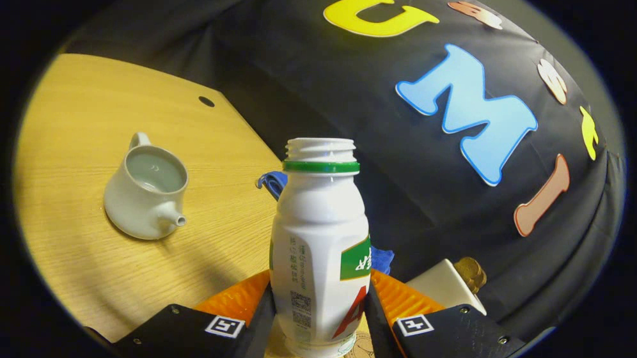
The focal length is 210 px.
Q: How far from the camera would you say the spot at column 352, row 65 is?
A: 17.2 in.
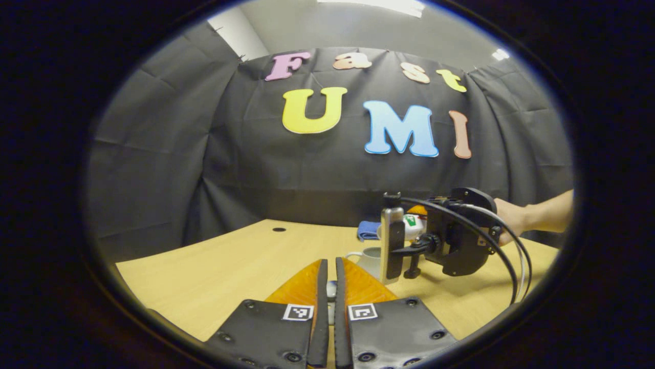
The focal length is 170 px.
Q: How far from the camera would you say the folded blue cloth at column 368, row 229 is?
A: 24.3 in.
